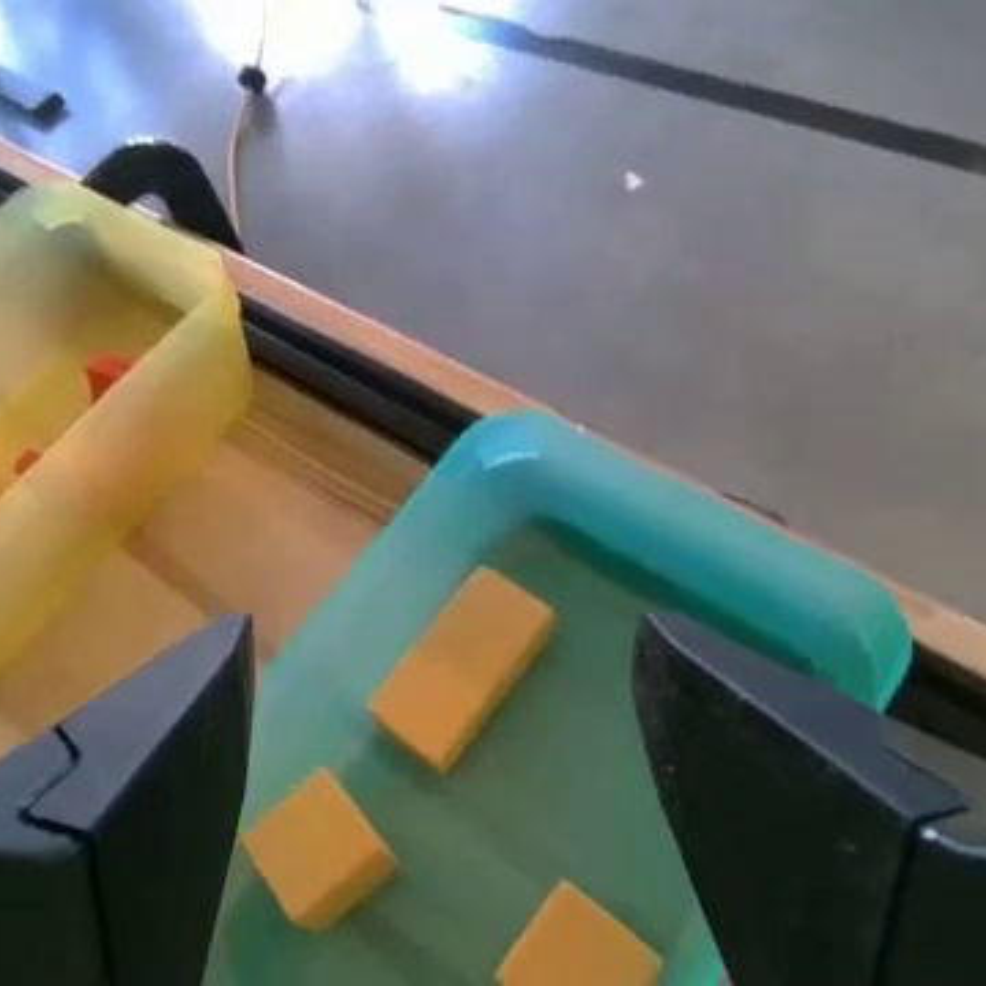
Exercise: find the lateral displacement from the fingertips to the yellow bin at pixel (72,283).
a) 0.150 metres to the right
b) 0.150 metres to the left
-> b
in the cam frame, jaws up or down toward the brightly pale block at pixel (439,697)
a) down
b) up
-> a
Estimate how much forward motion is left before the fingertips come level with the brightly pale block at pixel (439,697).
a) 0.141 metres
b) 0.304 metres
c) 0.030 metres
d) 0.065 metres
-> a
After going 0.7 metres forward, am I still short of the yellow bin at pixel (72,283)?
a) Yes
b) No
-> b
